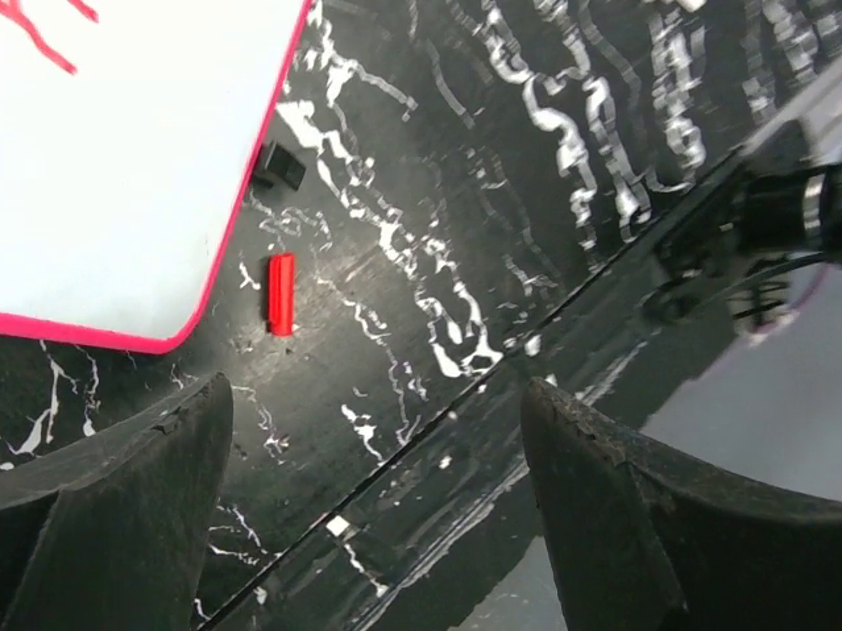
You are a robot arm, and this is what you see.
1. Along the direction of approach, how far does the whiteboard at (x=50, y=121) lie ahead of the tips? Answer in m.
0.053 meters
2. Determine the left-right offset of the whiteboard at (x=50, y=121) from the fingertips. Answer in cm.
8.5 centimeters left
